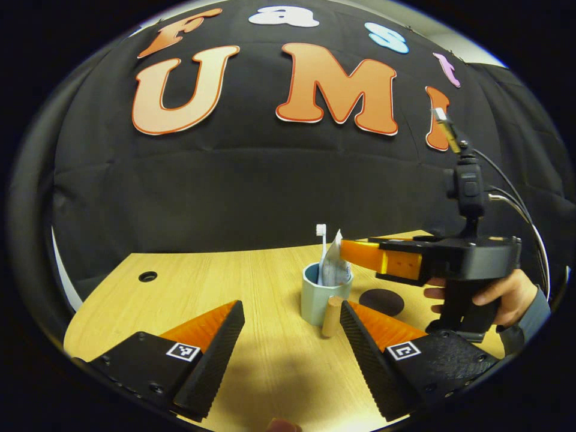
Question: Estimate depth: the point at 384,99.
Answer: about 17.1 in

Question: How far is the point at 383,229 from where the picture was taken?
Answer: about 25.8 in

Question: Depth to the point at 347,361, please.
Answer: about 8.0 in

Question: Estimate the distance between the camera and the point at 390,225.
Answer: about 25.9 in

Question: I want to know how far the point at 417,100 is from the camera.
Answer: about 17.1 in

Question: Say the depth of the point at 373,300.
Answer: about 13.7 in

